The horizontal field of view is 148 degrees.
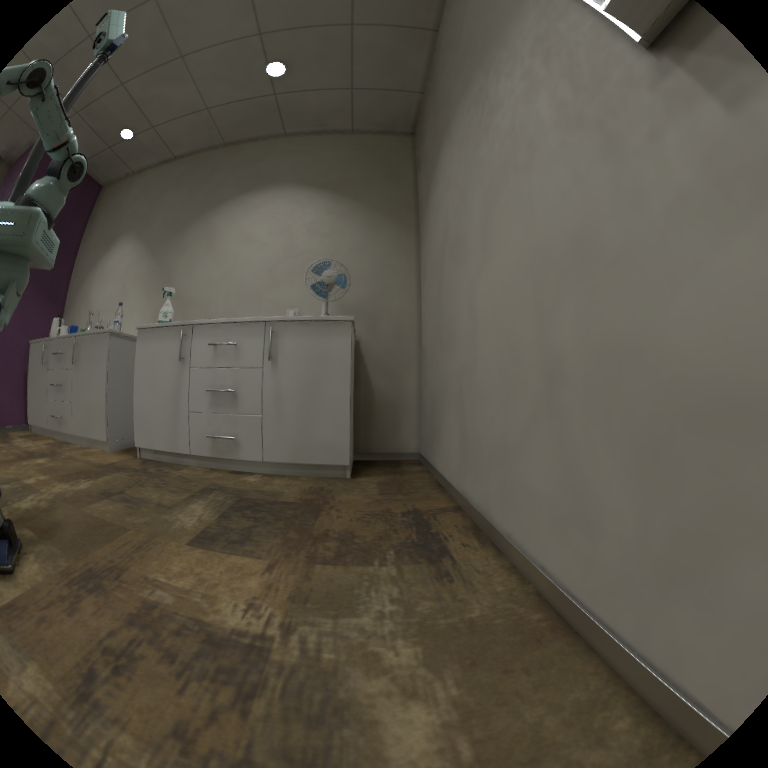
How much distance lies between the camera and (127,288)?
1.763 metres

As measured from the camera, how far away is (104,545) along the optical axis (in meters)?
0.450

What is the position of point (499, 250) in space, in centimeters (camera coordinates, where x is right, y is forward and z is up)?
(32.9, 74.6, 38.0)

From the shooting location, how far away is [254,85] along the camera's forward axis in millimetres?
1271

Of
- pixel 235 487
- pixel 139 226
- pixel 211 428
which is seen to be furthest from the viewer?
pixel 139 226

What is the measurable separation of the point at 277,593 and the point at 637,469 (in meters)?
0.680

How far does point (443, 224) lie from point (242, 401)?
1340mm

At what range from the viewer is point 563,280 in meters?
0.476

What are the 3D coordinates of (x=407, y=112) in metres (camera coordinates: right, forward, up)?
(0.192, 1.712, 2.218)

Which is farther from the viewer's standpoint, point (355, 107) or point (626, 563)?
point (355, 107)

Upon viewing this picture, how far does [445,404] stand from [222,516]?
1026 mm

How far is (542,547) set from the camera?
1.642 feet

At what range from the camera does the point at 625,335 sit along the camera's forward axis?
33.1cm

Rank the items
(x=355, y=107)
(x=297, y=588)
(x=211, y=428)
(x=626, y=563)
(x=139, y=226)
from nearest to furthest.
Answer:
(x=626, y=563) < (x=297, y=588) < (x=211, y=428) < (x=355, y=107) < (x=139, y=226)

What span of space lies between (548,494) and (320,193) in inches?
91.30

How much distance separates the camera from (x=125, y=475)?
39.39 inches

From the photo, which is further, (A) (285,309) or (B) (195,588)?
(A) (285,309)

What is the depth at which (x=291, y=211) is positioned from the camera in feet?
6.178

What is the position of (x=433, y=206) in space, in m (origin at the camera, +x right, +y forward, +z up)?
(0.287, 1.500, 1.029)

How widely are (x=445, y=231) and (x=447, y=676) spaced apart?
155.6 centimetres

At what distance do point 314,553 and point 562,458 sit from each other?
0.630 m

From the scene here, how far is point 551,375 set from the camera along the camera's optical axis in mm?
535

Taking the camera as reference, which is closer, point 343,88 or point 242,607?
point 242,607
